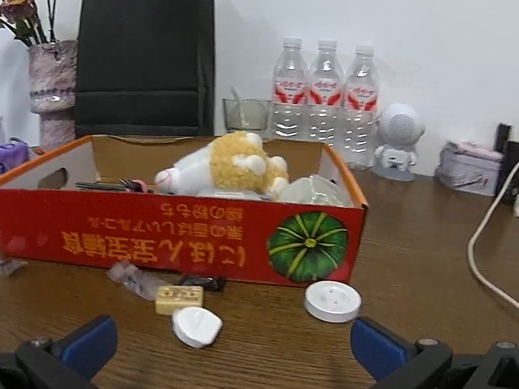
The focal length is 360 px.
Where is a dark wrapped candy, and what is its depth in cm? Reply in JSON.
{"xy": [202, 283], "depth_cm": 26.8}
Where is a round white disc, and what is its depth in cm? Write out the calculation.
Position in the image: (333, 301)
Opposite edges: (304, 295), (360, 308)
Apparent span = √((360 - 304)² + (308 - 295)²) = 57 px
Real span ≈ 4.1 cm
Distance = focal length · real span / apparent span = 360 · 4.1 / 57 = 25.9 cm
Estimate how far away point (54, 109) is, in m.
0.628
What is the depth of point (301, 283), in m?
0.273
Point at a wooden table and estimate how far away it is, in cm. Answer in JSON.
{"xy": [402, 320], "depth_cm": 24.1}
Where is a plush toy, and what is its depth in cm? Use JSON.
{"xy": [228, 169], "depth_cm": 32.9}
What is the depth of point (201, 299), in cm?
24.1
